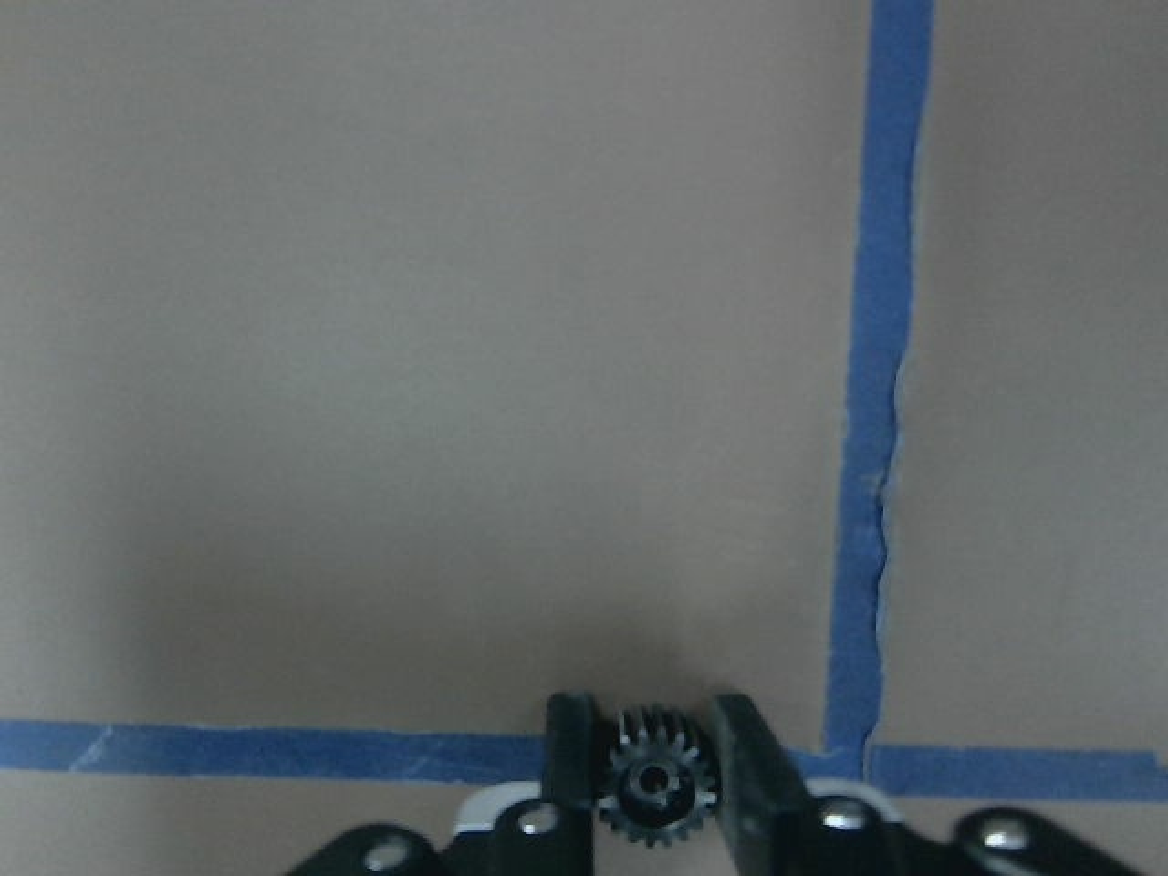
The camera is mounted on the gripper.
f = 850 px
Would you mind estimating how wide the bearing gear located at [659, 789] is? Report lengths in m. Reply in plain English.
That'd be about 0.017 m.
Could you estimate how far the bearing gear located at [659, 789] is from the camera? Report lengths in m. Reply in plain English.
Roughly 0.138 m.
